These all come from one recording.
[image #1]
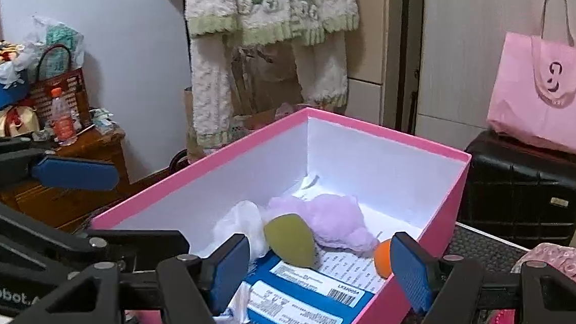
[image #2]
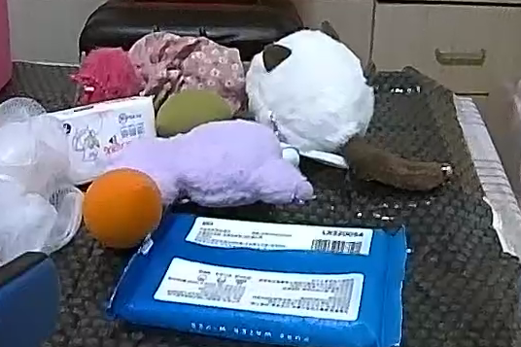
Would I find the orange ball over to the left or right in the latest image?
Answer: left
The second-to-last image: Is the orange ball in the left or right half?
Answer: right
